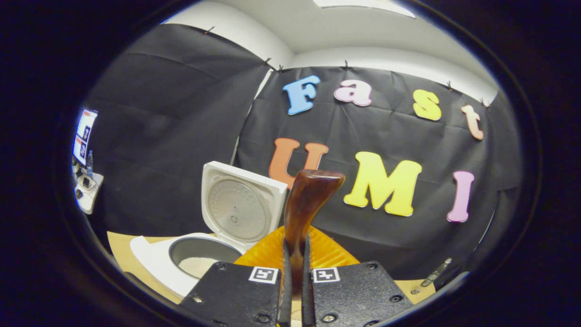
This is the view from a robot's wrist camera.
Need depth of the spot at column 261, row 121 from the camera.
Estimated at 97.2 cm.

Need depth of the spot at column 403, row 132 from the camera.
Estimated at 65.2 cm.

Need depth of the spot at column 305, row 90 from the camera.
Estimated at 95.2 cm.

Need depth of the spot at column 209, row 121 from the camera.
Estimated at 78.2 cm.

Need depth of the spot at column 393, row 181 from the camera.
Estimated at 61.5 cm.

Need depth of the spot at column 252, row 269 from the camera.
Estimated at 6.0 cm.

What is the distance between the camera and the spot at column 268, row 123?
The camera is 96.3 cm from the spot at column 268, row 123.

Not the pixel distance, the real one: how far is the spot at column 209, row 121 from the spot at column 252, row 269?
It comes to 92.7 cm.

